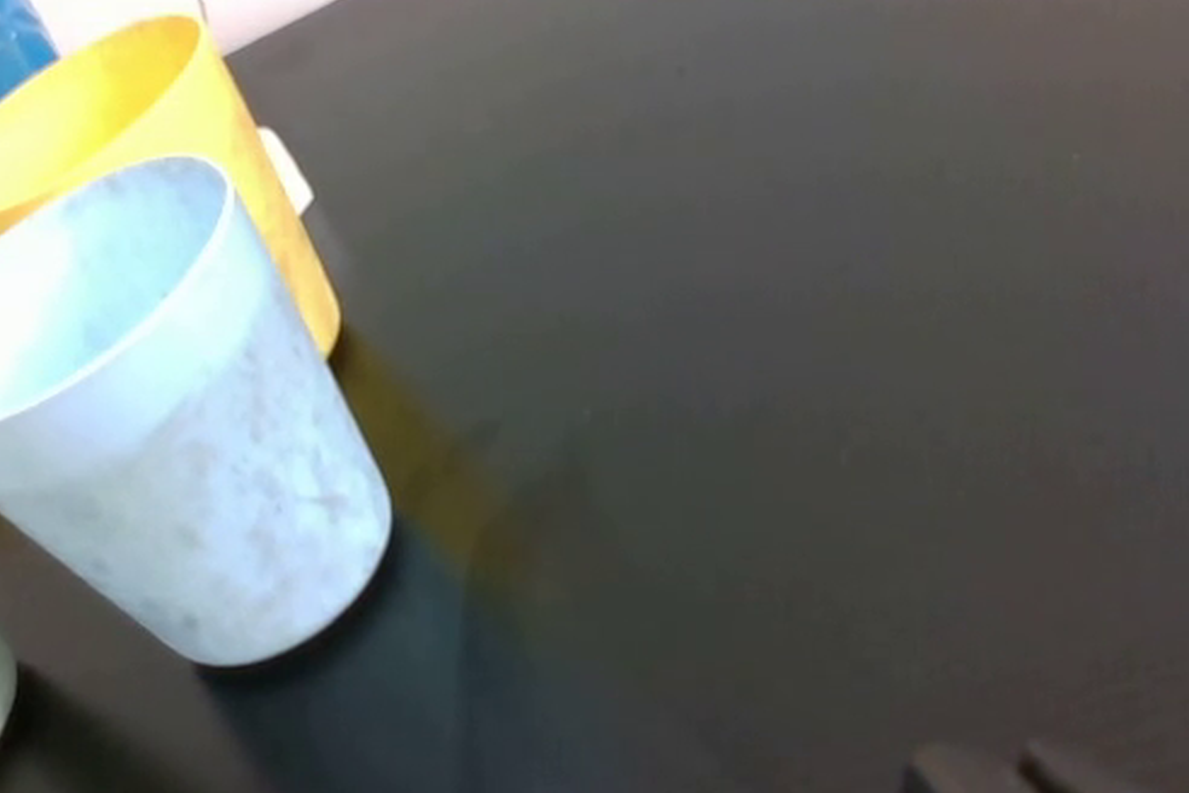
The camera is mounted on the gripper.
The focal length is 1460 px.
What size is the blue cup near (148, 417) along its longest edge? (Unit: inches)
3.9 in.

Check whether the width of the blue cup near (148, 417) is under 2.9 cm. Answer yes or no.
No.

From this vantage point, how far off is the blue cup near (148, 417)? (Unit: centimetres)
23.3 cm.

